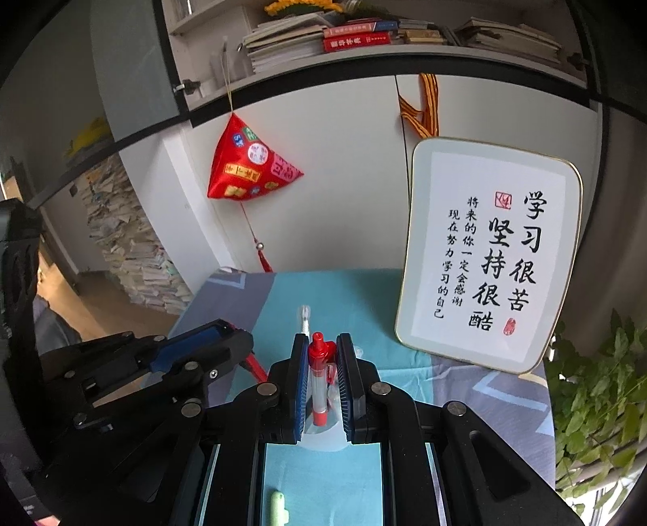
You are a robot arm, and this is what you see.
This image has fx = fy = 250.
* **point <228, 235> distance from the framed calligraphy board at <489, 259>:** 67.0 centimeters.
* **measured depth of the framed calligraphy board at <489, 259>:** 20.7 centimeters.
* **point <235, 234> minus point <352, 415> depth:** 61.9 centimeters.
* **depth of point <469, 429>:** 5.3 centimeters.
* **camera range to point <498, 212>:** 19.0 centimeters.
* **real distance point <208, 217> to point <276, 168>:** 29.6 centimeters.
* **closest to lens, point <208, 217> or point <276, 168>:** Point <276, 168>.
